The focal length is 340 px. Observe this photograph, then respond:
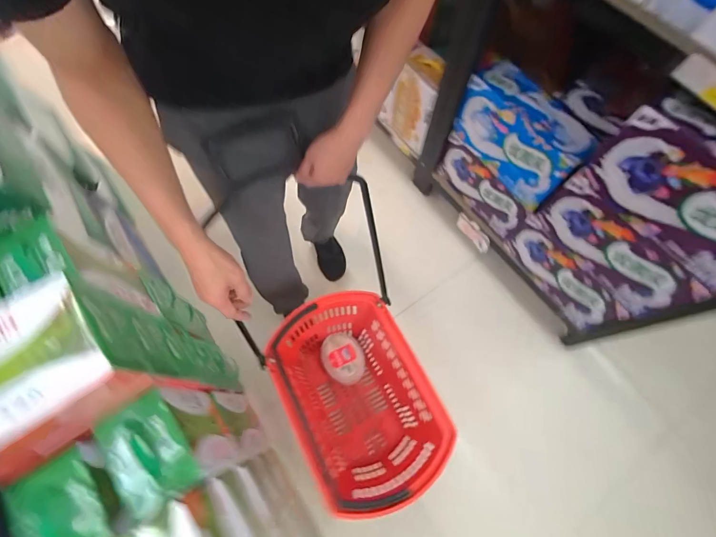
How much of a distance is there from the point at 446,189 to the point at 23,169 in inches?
44.90

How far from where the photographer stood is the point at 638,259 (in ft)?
2.506

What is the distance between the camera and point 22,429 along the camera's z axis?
47.2 centimetres

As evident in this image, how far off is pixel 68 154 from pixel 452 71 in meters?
1.131

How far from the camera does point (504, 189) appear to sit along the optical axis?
103.6cm

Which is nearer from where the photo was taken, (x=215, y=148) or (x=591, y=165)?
(x=215, y=148)

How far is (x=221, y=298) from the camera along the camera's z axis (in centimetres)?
47.6

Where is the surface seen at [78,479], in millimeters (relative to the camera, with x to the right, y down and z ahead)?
(-453, 342, 556)

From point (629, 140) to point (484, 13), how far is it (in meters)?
0.472

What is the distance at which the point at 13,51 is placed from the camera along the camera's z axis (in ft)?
3.311

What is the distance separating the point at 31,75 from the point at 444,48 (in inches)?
49.13

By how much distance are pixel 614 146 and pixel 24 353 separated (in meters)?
1.058

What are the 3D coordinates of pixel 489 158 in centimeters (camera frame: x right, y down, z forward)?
(37.6, -31.4, 98.2)

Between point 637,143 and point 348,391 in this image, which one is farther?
point 348,391

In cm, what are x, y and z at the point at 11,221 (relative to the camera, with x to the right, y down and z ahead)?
(-63.6, -8.6, 63.1)

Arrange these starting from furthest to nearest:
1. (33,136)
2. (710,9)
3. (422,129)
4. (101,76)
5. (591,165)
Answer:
(422,129)
(33,136)
(591,165)
(710,9)
(101,76)

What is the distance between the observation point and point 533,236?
102.1 cm

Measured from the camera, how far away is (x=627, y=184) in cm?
70.4

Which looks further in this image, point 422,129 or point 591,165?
point 422,129

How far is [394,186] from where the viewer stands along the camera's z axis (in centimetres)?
137.6

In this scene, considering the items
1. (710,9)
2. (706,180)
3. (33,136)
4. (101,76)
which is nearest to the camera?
(101,76)

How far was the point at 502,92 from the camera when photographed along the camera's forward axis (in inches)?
34.96

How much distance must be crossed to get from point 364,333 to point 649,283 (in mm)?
710
